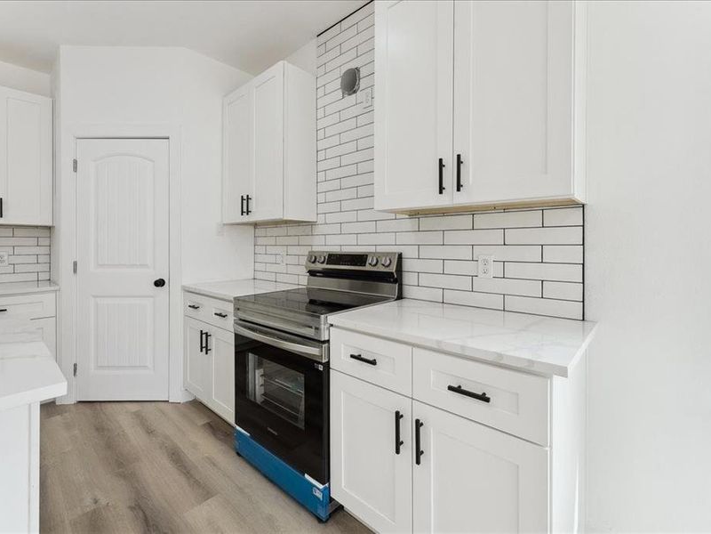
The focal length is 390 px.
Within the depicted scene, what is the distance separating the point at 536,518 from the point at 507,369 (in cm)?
41

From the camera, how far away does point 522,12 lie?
1404mm

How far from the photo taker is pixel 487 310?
1.83 m

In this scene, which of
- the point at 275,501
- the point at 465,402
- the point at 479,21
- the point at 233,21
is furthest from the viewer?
the point at 233,21

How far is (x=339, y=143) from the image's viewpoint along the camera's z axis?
2.55 metres

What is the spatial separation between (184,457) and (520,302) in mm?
1995

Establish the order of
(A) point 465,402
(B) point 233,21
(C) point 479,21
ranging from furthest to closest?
(B) point 233,21
(C) point 479,21
(A) point 465,402

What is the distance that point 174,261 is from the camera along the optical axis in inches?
115

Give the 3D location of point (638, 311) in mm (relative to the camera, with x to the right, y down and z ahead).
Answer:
(1038, 162, 1475)

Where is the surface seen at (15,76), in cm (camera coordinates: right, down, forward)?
(-280, -156, 309)

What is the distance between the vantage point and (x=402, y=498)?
4.71 ft

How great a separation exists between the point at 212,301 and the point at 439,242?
1514 millimetres

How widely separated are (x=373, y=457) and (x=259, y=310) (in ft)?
2.95

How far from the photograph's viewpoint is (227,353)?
2.38 metres

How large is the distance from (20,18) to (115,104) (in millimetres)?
691

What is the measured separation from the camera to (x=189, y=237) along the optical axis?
298 cm

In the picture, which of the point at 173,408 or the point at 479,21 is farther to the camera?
the point at 173,408

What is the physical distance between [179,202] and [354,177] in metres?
1.43

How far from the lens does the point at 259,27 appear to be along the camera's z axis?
2663 mm

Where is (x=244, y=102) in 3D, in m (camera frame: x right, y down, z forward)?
(-0.82, -1.21, 2.83)

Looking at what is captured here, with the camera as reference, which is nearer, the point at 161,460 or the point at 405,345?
the point at 405,345

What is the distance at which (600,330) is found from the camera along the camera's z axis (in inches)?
61.0
